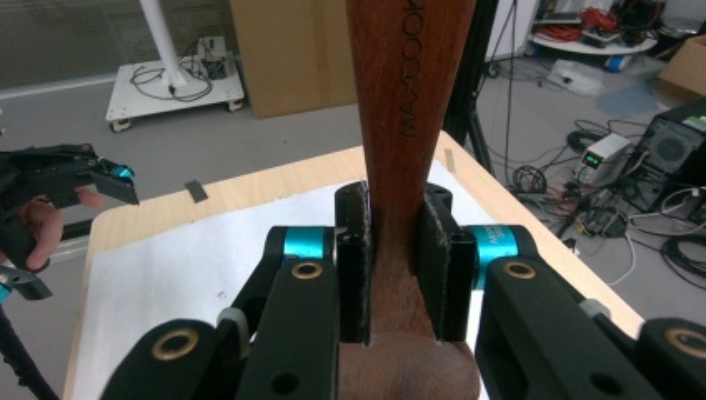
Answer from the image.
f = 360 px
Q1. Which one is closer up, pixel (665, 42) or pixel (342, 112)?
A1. Pixel (342, 112), it seems.

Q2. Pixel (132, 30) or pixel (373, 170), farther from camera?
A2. The more distant is pixel (132, 30).

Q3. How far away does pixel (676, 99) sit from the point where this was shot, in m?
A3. It's 2.02 meters away.

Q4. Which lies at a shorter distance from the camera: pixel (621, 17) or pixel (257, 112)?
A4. pixel (257, 112)

